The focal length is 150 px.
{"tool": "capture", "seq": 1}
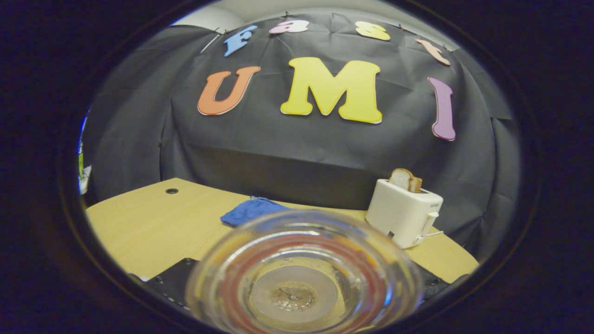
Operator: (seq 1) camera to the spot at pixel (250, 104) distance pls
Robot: Around 51.1 cm.
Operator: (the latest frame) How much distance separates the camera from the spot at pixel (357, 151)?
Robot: Looks like 50.3 cm.
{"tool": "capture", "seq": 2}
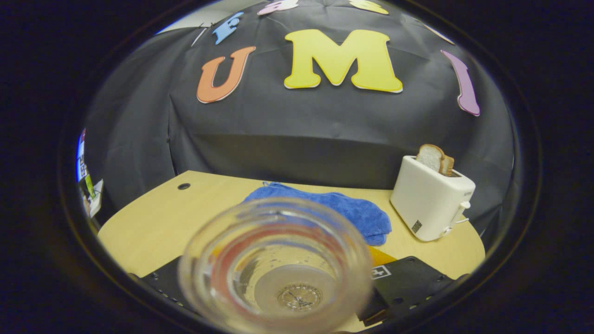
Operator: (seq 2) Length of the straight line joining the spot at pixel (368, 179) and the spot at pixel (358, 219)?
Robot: Roughly 25.1 cm in a straight line.
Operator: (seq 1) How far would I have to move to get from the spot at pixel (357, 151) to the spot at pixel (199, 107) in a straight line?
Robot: Just about 71.0 cm.
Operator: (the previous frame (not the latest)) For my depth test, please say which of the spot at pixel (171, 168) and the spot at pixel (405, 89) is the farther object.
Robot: My answer is the spot at pixel (171, 168).
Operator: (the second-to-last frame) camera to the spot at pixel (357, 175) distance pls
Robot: Its depth is about 52.2 cm.
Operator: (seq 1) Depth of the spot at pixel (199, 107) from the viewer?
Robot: It's 52.1 cm away.
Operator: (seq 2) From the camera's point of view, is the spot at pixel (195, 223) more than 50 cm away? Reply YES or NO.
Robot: NO.
